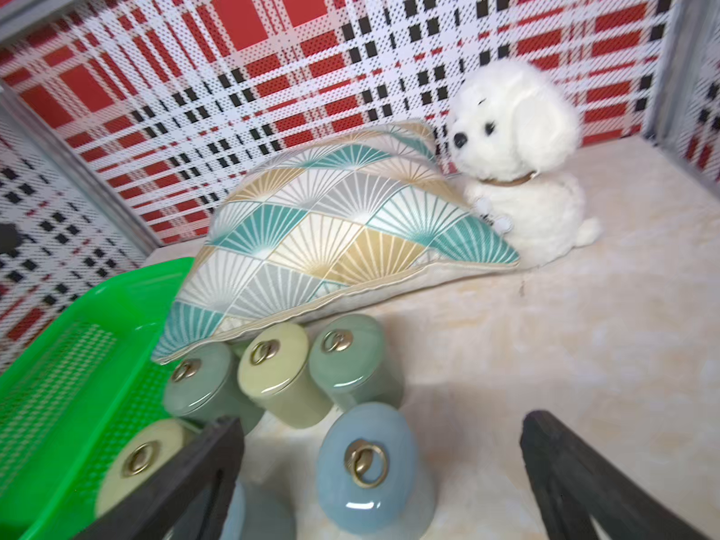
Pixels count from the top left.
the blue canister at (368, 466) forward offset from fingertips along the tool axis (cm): 6.7
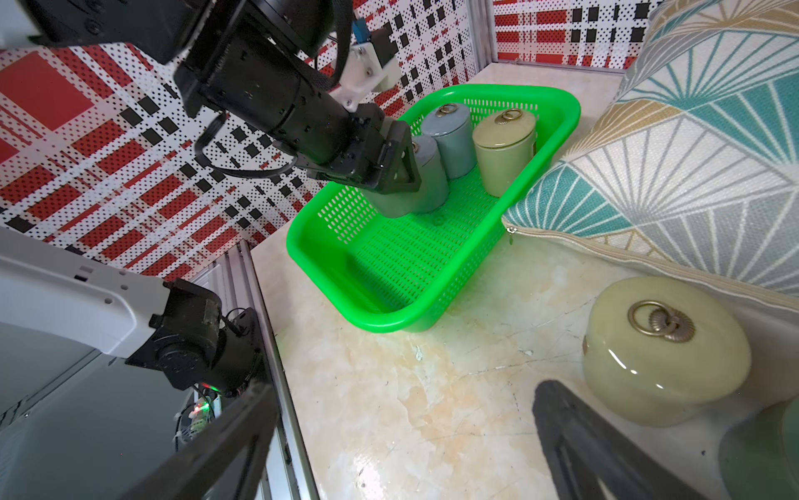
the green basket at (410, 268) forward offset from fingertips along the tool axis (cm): 28.3
